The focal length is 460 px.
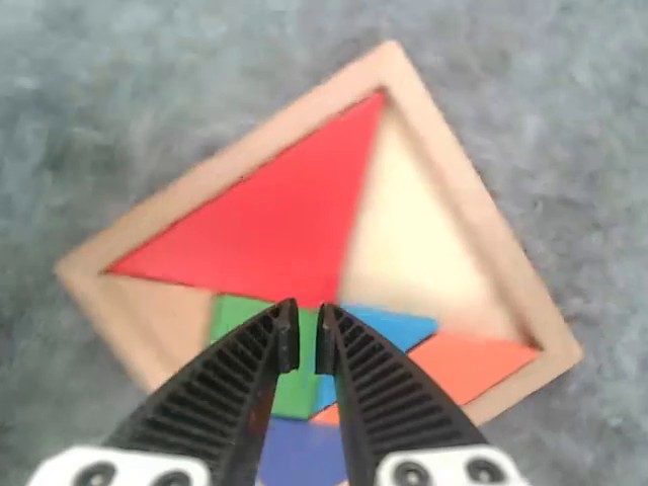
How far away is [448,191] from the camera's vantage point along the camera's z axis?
15.0 cm

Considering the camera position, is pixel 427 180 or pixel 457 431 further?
pixel 427 180

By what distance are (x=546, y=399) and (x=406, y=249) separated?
0.244 feet

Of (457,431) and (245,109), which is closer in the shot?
(457,431)

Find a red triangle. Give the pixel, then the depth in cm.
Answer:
(274, 228), 14.4 cm

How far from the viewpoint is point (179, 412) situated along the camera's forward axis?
85 mm

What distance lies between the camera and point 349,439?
0.299ft

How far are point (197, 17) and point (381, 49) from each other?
5.7cm

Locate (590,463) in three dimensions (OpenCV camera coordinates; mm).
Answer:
(93, 80, 166)

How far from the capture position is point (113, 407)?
0.15 metres

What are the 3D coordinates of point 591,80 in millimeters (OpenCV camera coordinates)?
(85, -54, 151)

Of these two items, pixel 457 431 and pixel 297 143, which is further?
pixel 297 143

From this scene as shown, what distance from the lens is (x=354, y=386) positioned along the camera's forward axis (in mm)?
96

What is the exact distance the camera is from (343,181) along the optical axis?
143 mm

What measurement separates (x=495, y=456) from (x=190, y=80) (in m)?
0.13

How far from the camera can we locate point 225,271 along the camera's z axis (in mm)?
145

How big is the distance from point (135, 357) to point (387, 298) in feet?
0.27

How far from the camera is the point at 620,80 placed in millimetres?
152
